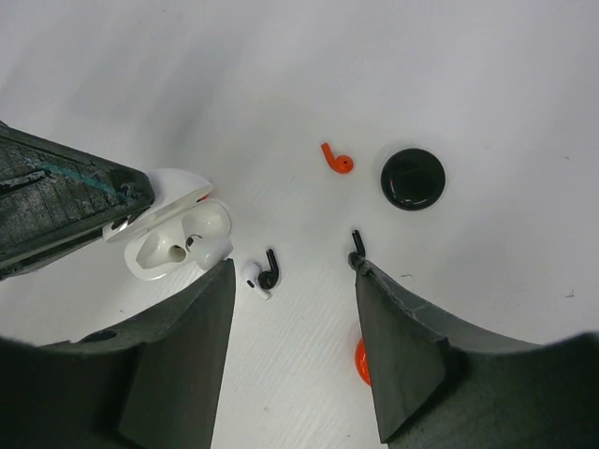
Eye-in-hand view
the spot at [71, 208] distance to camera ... 12.4 centimeters.
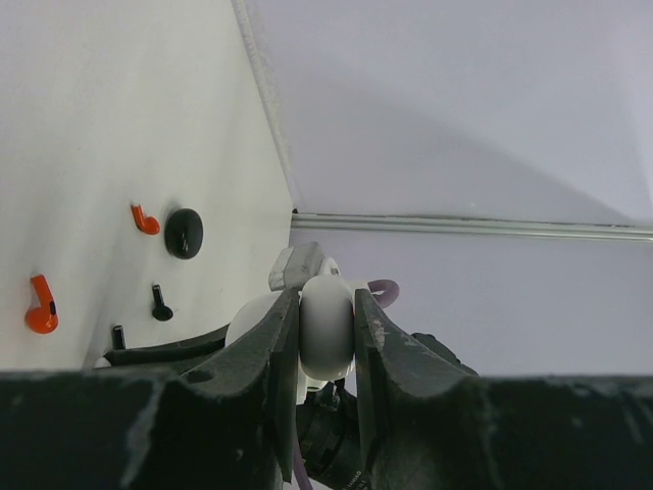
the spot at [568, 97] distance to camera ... 61.9 centimeters.
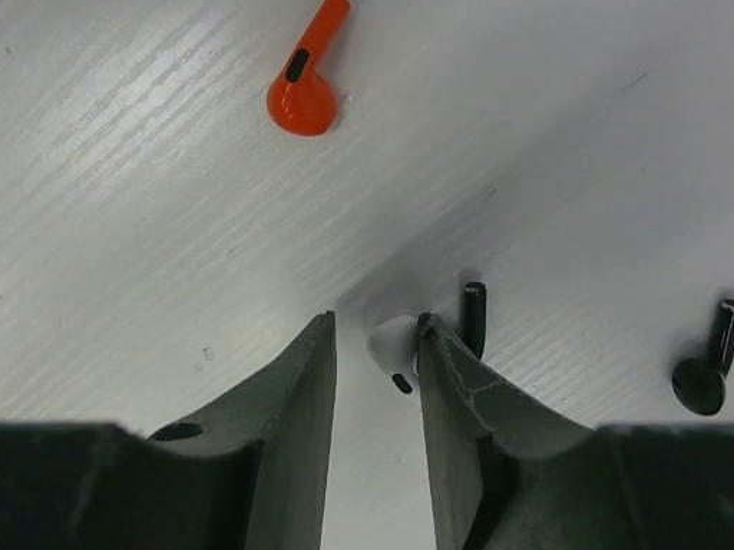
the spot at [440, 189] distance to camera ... 14.3 centimeters.
